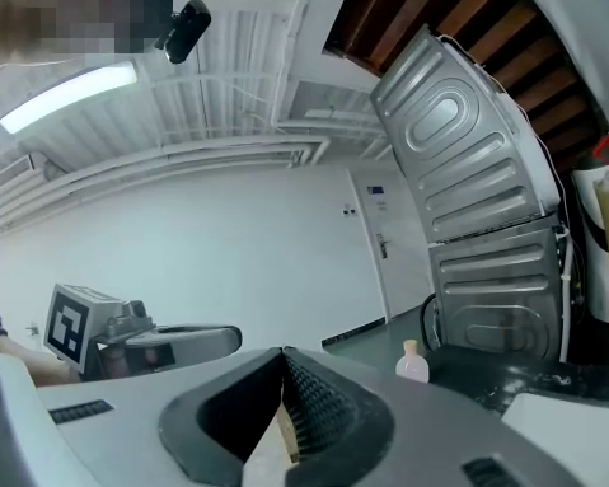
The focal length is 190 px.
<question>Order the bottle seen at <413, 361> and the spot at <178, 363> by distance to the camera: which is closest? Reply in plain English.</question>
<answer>The spot at <178, 363>, it seems.</answer>
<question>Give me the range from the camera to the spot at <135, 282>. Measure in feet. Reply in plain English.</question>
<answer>5.1 feet from the camera.</answer>
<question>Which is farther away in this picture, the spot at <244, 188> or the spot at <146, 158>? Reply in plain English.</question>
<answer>The spot at <244, 188>, I'd say.</answer>
